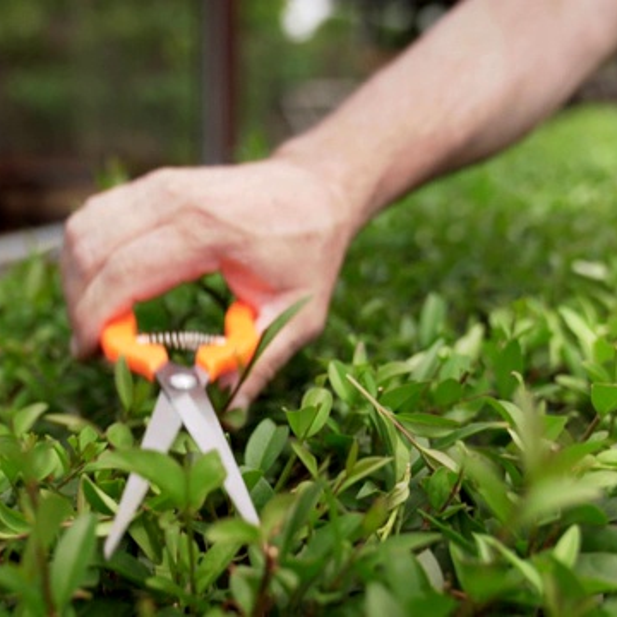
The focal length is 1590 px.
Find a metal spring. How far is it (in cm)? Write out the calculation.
Pixel: (180, 340)
Opposite edges: (136, 338), (225, 340)
Apparent size = sqrt((225 - 136)^2 + (340 - 338)^2) = 89 px
Physical size ≈ 3.4 cm
Distance from the camera = focal length * physical size / apparent size = 1590 * 3.4 / 89 = 60.7 cm
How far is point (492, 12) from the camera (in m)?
0.765
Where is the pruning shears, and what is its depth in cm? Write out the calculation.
Pixel: (184, 398)
Opposite edges: (108, 556), (191, 333)
Apparent size = sqrt((191 - 108)^2 + (556 - 333)^2) = 238 px
Physical size ≈ 8.6 cm
Distance from the camera = focal length * physical size / apparent size = 1590 * 8.6 / 238 = 57.5 cm
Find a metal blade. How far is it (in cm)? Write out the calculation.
Pixel: (137, 482)
Opposite edges: (107, 557), (170, 401)
Apparent size = sqrt((170 - 107)^2 + (557 - 401)^2) = 168 px
Physical size ≈ 5.6 cm
Distance from the camera = focal length * physical size / apparent size = 1590 * 5.6 / 168 = 53.0 cm
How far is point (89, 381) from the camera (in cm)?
69.5
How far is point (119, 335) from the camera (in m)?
0.610
